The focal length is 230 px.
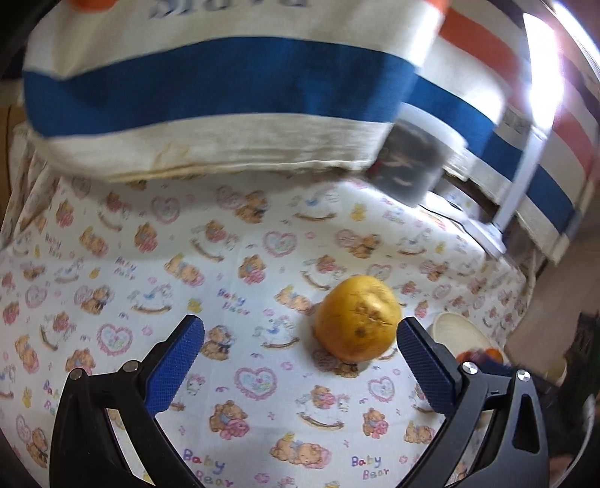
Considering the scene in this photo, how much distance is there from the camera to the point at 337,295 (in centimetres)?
20.6

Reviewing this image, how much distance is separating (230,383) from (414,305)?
28.5 centimetres

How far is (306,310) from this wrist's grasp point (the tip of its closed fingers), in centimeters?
13.5

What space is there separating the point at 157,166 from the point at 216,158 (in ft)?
0.15

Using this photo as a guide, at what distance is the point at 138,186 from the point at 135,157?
0.08 m

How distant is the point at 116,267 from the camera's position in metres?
0.20

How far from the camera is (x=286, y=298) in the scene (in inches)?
10.33

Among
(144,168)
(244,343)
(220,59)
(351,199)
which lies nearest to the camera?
(220,59)

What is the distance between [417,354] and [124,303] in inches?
9.34

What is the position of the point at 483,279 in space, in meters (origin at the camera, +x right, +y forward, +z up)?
(0.327, 0.309, -0.052)

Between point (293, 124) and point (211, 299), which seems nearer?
point (293, 124)

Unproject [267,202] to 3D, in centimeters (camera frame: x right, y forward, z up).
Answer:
(-3.1, 22.1, 4.8)

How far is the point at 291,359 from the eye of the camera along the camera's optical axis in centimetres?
20.2

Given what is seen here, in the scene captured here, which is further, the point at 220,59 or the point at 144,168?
the point at 144,168

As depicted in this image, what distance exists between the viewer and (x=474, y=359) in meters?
0.16

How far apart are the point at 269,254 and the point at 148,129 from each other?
0.18 metres

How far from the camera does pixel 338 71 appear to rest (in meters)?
0.13

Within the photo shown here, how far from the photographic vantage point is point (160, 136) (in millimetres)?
132

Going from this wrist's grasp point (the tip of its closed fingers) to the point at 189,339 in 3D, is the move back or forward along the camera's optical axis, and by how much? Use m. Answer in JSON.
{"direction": "back", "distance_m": 0.038}

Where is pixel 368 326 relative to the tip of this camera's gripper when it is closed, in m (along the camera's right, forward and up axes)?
(0.061, 0.056, -0.031)

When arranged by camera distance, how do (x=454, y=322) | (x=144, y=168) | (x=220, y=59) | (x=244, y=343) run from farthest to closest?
1. (x=454, y=322)
2. (x=244, y=343)
3. (x=144, y=168)
4. (x=220, y=59)

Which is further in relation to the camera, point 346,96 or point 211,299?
point 211,299

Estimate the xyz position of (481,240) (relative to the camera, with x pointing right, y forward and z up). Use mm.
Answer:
(289, 280, 16)

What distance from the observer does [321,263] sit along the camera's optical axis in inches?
10.62

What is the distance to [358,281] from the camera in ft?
0.70

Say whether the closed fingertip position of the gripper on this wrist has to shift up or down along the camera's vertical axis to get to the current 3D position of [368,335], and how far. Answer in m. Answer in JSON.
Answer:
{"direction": "down", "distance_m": 0.040}

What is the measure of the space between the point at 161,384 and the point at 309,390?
15.3 cm
